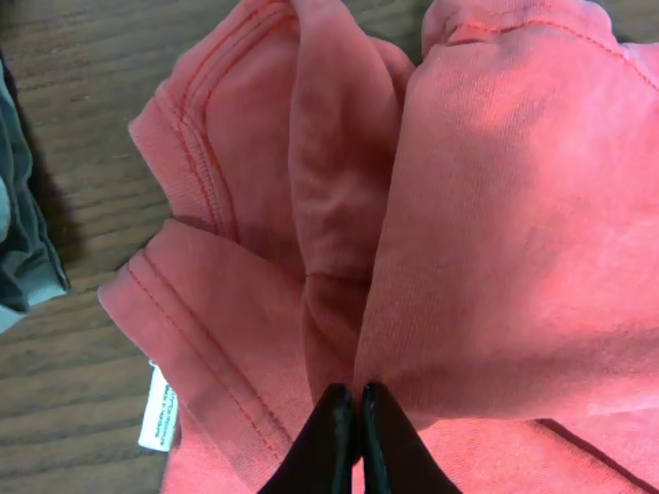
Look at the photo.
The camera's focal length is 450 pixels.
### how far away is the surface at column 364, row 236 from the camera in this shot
5.5 inches

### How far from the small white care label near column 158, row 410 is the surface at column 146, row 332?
1.3 inches

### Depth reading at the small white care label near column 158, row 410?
5.9 inches

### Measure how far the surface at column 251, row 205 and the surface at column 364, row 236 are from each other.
1.5 inches

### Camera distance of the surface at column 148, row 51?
6.2 inches

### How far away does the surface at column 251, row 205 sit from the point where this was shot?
5.9 inches

